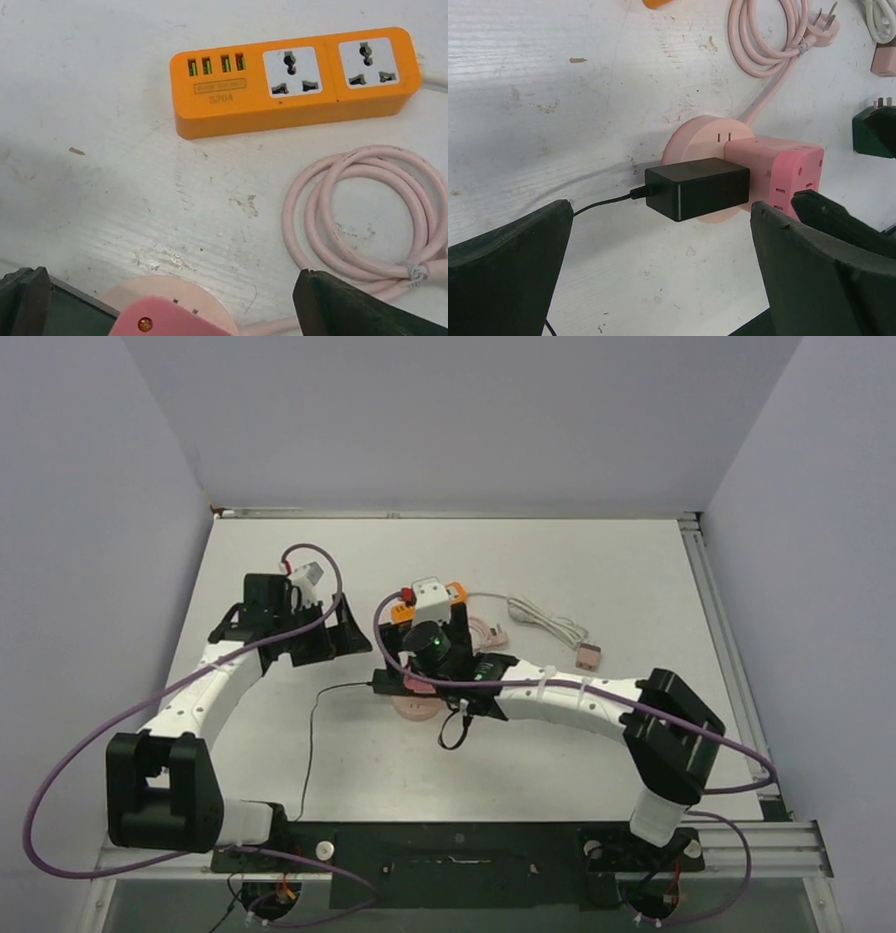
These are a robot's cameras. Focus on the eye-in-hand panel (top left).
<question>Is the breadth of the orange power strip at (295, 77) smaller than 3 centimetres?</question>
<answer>No.</answer>
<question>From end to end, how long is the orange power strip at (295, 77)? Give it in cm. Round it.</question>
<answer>16</answer>
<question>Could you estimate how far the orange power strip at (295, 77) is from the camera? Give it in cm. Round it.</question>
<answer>28</answer>
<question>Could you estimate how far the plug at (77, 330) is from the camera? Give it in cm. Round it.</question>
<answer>21</answer>
